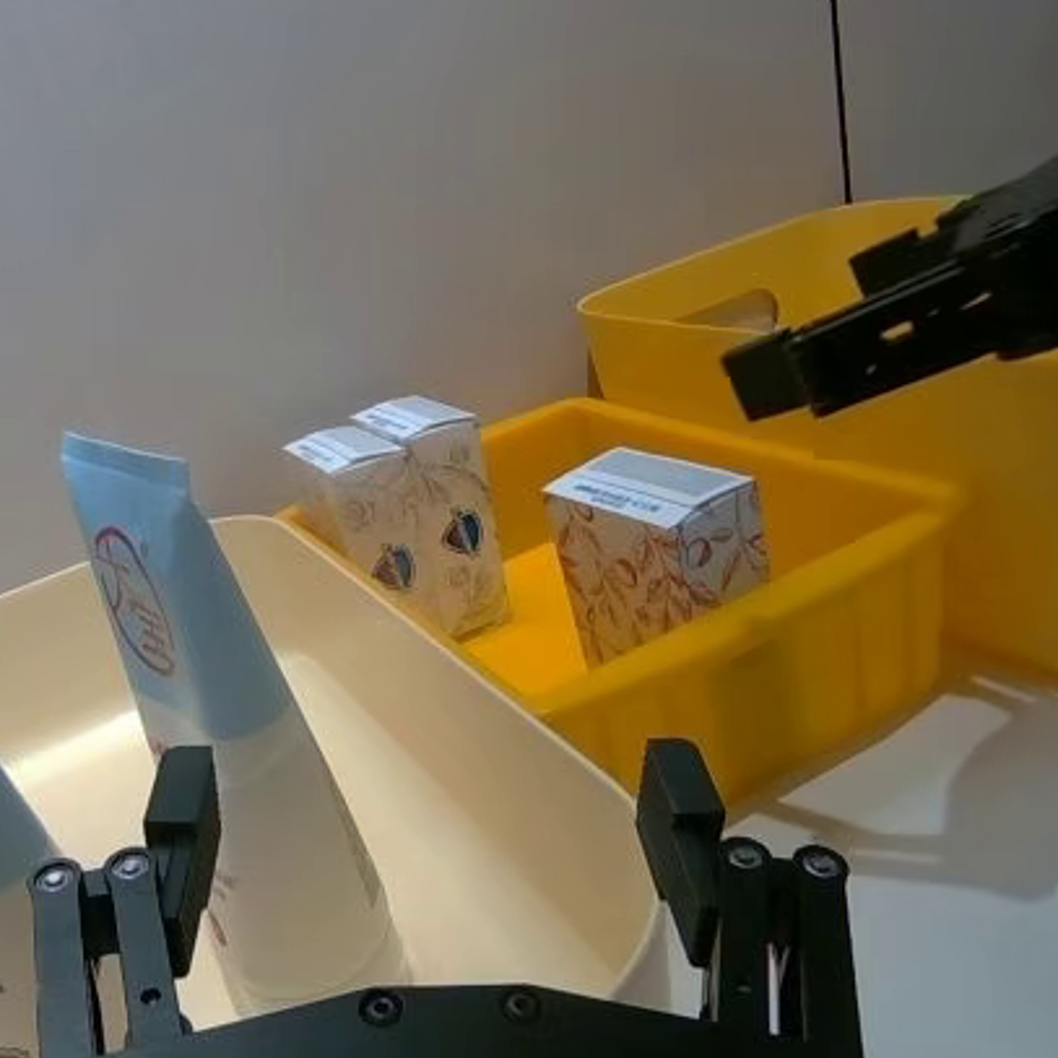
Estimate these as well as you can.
**Question:** From the camera, how far is the white carton at pixel 661,544? I need it in mm.
**Answer:** roughly 301 mm

**Question:** Would the white carton at pixel 661,544 make it through a 30 mm-wide passage? Write 1 for yes and 0 for no.
**Answer:** 0

